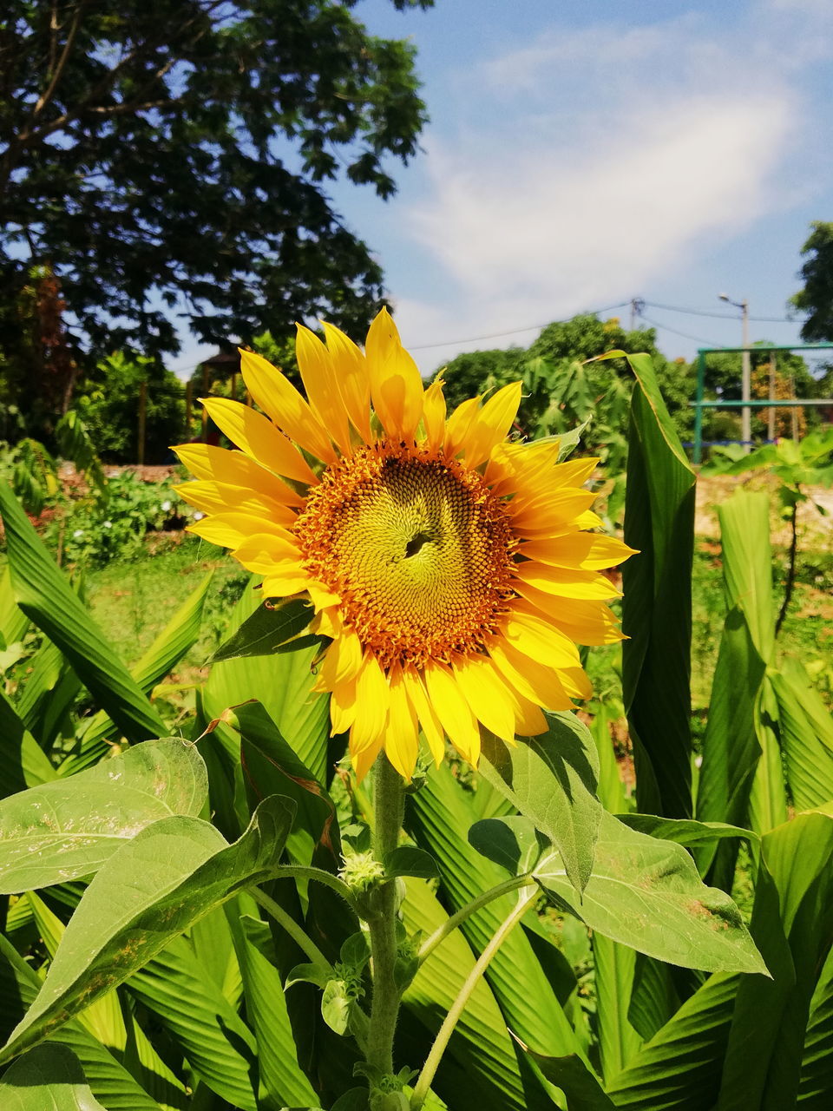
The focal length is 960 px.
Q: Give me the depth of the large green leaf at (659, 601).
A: 19.7 in
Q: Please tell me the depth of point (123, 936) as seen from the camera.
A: 11.3 in
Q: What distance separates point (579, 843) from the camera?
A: 13.1 in
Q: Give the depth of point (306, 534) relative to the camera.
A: 15.6 in
